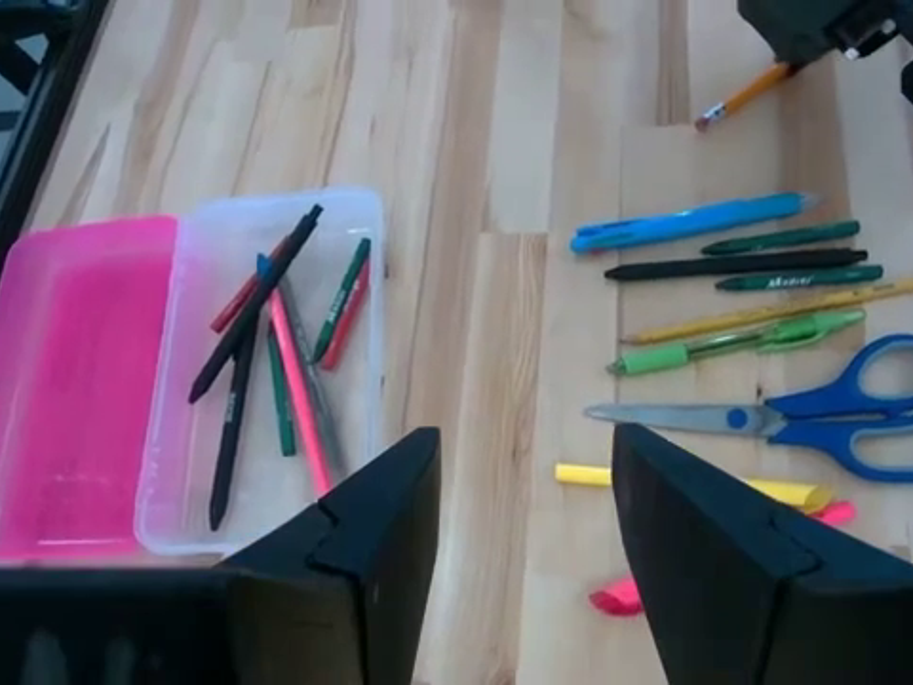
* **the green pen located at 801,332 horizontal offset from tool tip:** 16.8 centimeters to the right
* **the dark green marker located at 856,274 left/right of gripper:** right
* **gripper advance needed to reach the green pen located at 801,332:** 22.2 centimeters
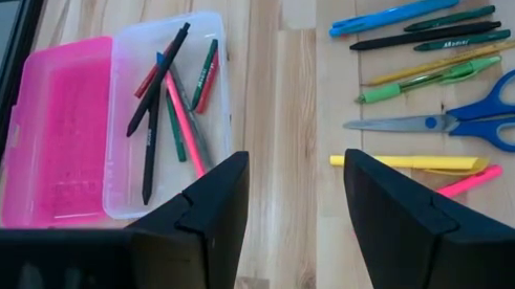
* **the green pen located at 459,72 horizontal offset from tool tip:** 17.3 centimeters to the right
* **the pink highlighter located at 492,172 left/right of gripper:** right
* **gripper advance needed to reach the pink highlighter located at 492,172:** 16.1 centimeters
